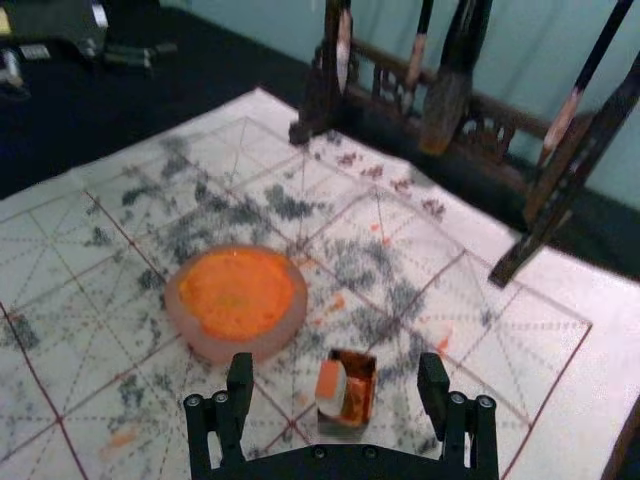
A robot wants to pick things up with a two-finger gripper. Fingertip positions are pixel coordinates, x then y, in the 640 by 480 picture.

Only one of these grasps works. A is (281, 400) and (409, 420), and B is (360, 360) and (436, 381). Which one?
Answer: A

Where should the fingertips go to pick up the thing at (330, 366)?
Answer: [[302, 375], [395, 396]]

